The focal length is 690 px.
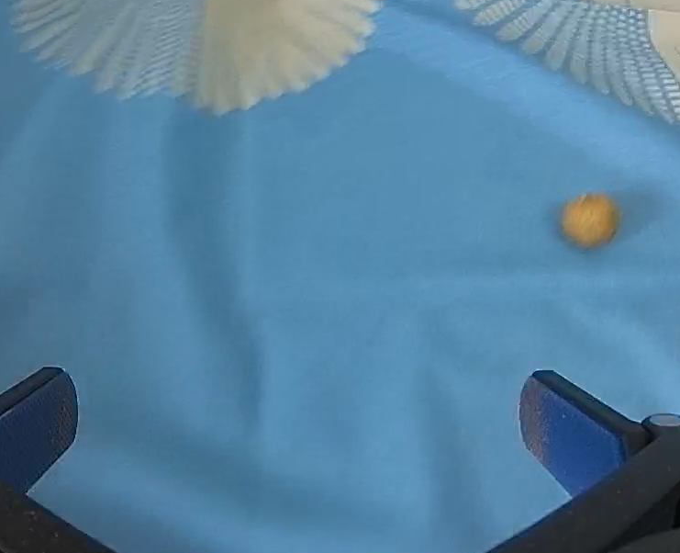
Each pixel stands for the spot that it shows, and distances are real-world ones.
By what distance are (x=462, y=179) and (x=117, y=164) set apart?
167 mm

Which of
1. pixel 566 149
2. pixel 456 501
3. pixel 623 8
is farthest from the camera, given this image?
pixel 623 8

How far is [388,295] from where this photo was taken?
0.970 feet

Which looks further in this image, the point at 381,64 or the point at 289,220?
the point at 381,64

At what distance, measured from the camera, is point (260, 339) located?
0.924 ft

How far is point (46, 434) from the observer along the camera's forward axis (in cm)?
11.3

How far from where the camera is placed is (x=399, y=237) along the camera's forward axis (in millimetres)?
310

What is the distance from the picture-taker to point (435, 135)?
13.30 inches

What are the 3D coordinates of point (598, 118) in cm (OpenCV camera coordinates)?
(14.2, -8.3, 34.7)

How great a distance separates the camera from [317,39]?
361 mm

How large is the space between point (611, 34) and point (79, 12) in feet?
1.072

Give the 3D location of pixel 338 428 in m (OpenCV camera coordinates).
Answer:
(0.000, 0.060, 0.266)

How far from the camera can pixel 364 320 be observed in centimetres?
28.9

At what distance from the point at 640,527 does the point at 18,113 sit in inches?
13.70

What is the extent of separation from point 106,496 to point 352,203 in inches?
6.67

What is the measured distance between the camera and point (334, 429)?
0.265m

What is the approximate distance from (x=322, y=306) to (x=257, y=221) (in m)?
0.051

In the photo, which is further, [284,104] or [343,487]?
[284,104]

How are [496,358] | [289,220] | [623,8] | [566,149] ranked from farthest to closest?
1. [623,8]
2. [566,149]
3. [289,220]
4. [496,358]

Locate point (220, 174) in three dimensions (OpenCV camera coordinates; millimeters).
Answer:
(-56, -48, 318)

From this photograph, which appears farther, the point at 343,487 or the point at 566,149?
the point at 566,149

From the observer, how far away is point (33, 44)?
1.163 feet

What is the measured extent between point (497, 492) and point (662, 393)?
0.089m
